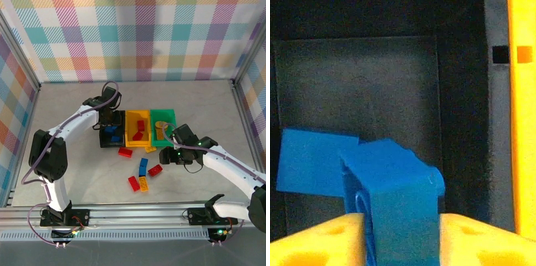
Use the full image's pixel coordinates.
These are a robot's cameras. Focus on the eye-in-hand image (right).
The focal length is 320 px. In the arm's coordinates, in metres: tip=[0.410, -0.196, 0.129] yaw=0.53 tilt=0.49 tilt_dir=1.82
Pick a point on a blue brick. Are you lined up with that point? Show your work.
Blue brick: at (399, 215)
Spot straight below the gripper: (403, 231)
Error right in the image ≈ -0.002 m
Error up in the image ≈ 0.008 m
Image right, in the arm's axes = (cos(yaw), sin(yaw)) = (cos(0.53), sin(0.53)) = (0.863, 0.506)
Image up, in the arm's axes = (-sin(yaw), cos(yaw)) = (-0.506, 0.863)
Move = error right * image right + error up * image up = -0.002 * (0.863, 0.506) + 0.008 * (-0.506, 0.863) = (-0.006, 0.006) m
New position = tip + move = (0.410, -0.196) + (-0.006, 0.006) = (0.404, -0.190) m
Distance to move = sqrt((-0.006)^2 + 0.006^2) = 0.008 m
Lined up (within 0.02 m)? 0.008 < 0.02, so yes
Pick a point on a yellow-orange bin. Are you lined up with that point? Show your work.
Yellow-orange bin: at (522, 14)
Spot straight below the gripper: (403, 231)
Error right in the image ≈ 0.051 m
Error up in the image ≈ 0.073 m
Image right, in the arm's axes = (cos(yaw), sin(yaw)) = (cos(0.53), sin(0.53)) = (0.863, 0.506)
Image up, in the arm's axes = (-sin(yaw), cos(yaw)) = (-0.506, 0.863)
Move = error right * image right + error up * image up = 0.051 * (0.863, 0.506) + 0.073 * (-0.506, 0.863) = (0.007, 0.089) m
New position = tip + move = (0.410, -0.196) + (0.007, 0.089) = (0.417, -0.107) m
Distance to move = sqrt(0.007^2 + 0.089^2) = 0.089 m
Lined up (within 0.02 m)? 0.089 >= 0.02, so no
